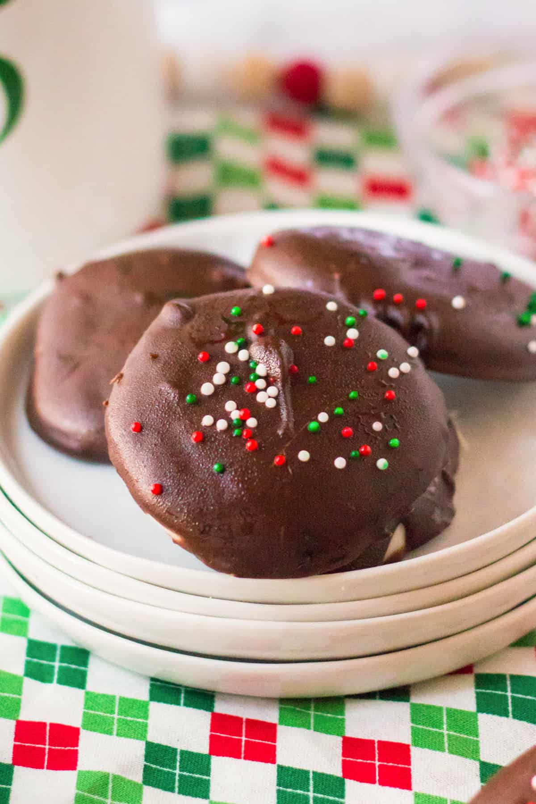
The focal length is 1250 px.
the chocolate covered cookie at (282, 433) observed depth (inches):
8.8
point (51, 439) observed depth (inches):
10.0
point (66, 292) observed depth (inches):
10.6
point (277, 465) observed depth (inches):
8.6
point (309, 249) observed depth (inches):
10.1
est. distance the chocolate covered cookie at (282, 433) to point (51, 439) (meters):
0.057
